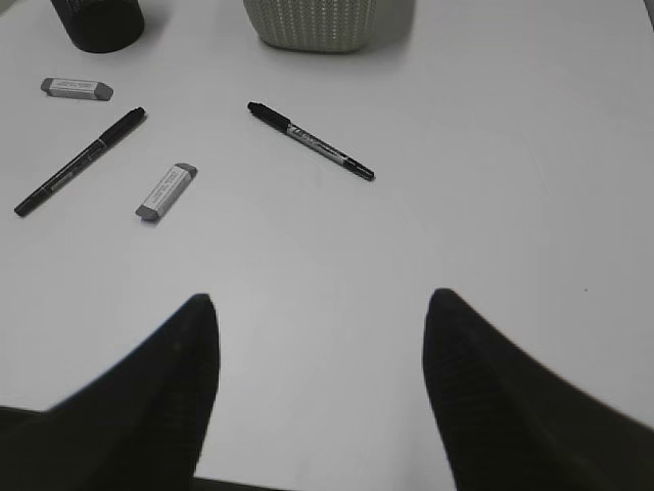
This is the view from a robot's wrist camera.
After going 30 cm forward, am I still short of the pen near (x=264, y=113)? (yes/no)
Yes
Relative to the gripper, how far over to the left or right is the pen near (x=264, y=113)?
4.8 cm left
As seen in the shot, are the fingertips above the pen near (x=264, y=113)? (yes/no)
No
